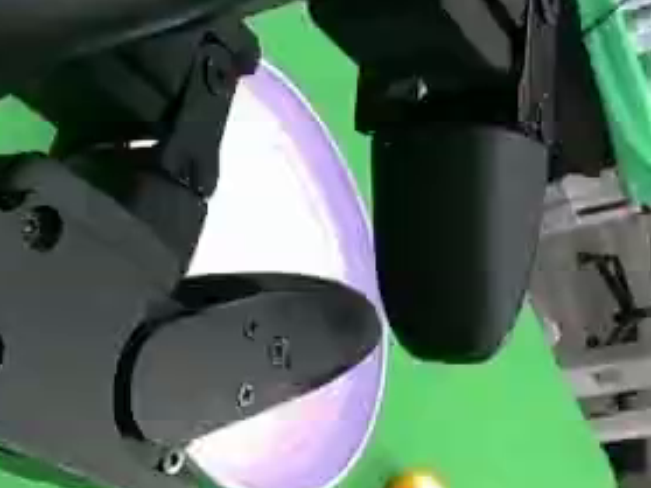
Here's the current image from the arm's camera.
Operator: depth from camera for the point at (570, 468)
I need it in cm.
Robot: 75.5 cm
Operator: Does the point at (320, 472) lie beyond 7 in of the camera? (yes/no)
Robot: Yes
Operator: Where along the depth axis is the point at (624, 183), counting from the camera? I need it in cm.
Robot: 115.6 cm
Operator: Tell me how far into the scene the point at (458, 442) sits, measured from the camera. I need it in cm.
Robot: 57.7 cm
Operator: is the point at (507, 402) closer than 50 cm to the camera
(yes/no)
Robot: No
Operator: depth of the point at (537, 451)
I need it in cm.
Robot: 69.5 cm
